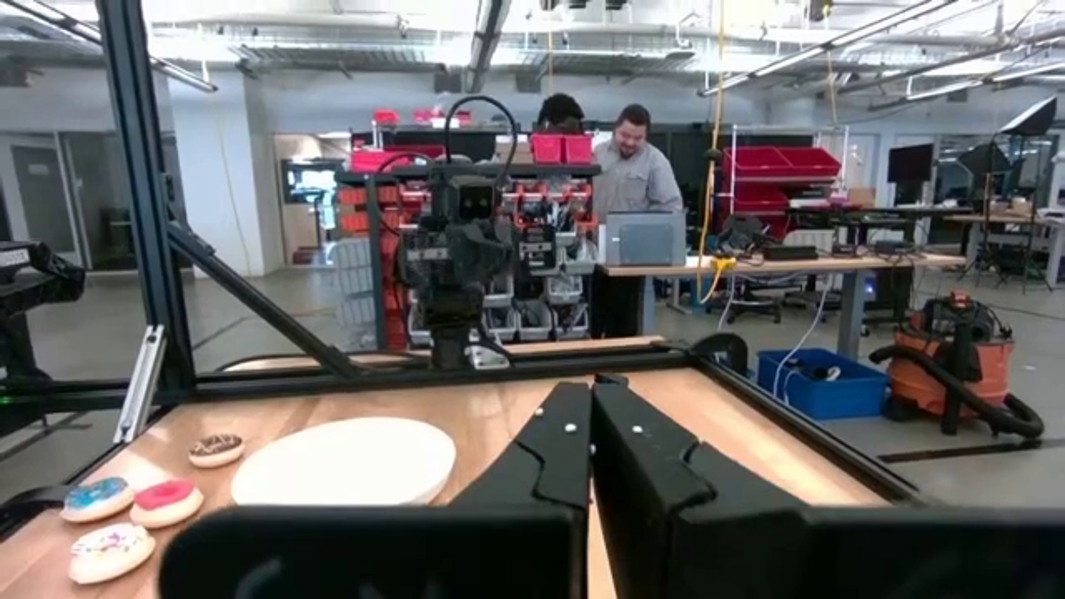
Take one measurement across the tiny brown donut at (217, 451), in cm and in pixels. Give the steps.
True size ~ 5.3 cm
Opposite edges: (190, 450), (242, 450)
Size in the image = 242 - 190 = 52 px
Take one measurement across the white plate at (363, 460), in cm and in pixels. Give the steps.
True size ~ 19.6 cm
Opposite edges: (245, 461), (453, 461)
Size in the image = 453 - 245 = 208 px
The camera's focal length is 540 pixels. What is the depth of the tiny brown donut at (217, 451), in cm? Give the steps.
Depth = focal length * true size / size in the image = 540 * 5.3 / 52 = 55.0 cm
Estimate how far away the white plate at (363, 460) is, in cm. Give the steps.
Depth = focal length * true size / size in the image = 540 * 19.6 / 208 = 50.9 cm
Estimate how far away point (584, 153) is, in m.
2.497
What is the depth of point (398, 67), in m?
5.012
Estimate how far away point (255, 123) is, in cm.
495.0
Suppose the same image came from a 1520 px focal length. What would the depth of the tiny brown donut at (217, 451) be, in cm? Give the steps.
Depth = focal length * true size / size in the image = 1520 * 5.3 / 52 = 154.9 cm
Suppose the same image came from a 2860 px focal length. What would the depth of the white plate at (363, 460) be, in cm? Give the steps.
Depth = focal length * true size / size in the image = 2860 * 19.6 / 208 = 269.5 cm
